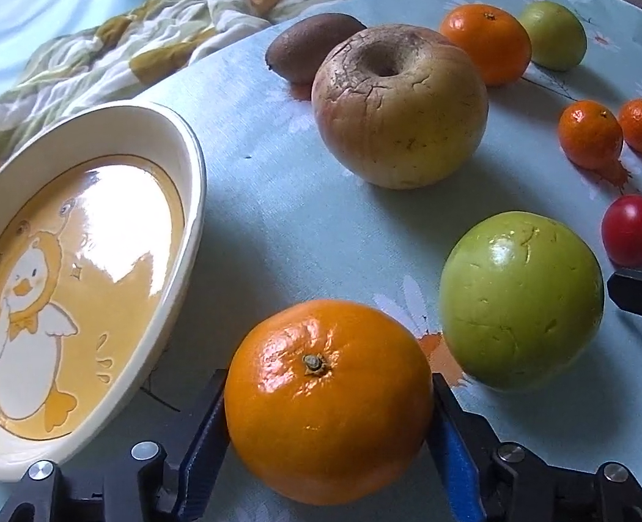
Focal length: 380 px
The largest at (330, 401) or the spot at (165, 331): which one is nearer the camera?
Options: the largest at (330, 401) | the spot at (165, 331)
the largest at (330, 401)
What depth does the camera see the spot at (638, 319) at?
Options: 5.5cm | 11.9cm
11.9cm
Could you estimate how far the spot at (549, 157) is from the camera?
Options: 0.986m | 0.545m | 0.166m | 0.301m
0.166m
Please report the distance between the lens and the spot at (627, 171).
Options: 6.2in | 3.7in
6.2in
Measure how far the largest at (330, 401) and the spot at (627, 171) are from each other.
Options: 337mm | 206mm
206mm
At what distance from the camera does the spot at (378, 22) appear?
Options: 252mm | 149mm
252mm
